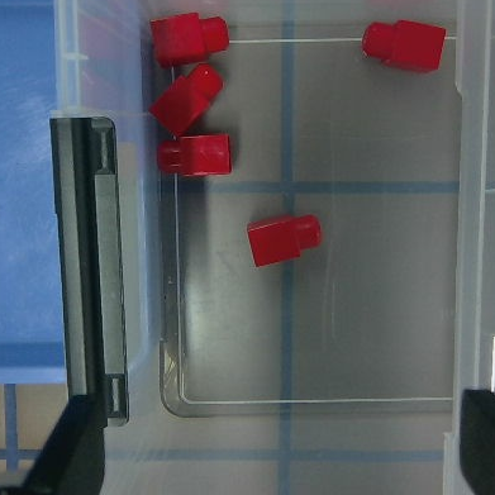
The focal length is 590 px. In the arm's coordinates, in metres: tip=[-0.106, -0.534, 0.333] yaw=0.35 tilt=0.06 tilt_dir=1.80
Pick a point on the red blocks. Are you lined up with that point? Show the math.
Red blocks: pixel (282, 238)
Where the gripper would land: (249, 245)
Offset right in the image ≈ 0.026 m
Offset up in the image ≈ 0.005 m
Image right, in the arm's axes = (cos(yaw), sin(yaw)) = (cos(0.35), sin(0.35)) = (0.939, 0.343)
Image up, in the arm's axes = (-sin(yaw), cos(yaw)) = (-0.343, 0.939)
Move = offset right · image right + offset up · image up = 0.026 · (0.939, 0.343) + 0.005 · (-0.343, 0.939) = (0.023, 0.014) m
Target = tip + move = (-0.106, -0.534) + (0.023, 0.014) = (-0.083, -0.520) m
Distance to move = √(0.023² + 0.014²) = 0.027 m
Lined up (within 0.02 m)? 0.027 ≥ 0.02, so no
